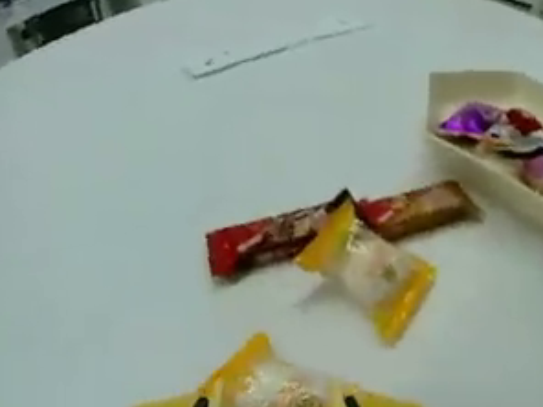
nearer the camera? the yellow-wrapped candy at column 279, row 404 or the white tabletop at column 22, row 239 The yellow-wrapped candy.
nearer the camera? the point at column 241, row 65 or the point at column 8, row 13 The point at column 241, row 65.
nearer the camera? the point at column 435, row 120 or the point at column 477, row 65 The point at column 435, row 120.
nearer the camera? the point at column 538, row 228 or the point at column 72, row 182 The point at column 538, row 228.
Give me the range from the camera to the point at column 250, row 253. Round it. About 22 centimetres.
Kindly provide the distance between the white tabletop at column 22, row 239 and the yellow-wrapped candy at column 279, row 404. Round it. About 25 centimetres.
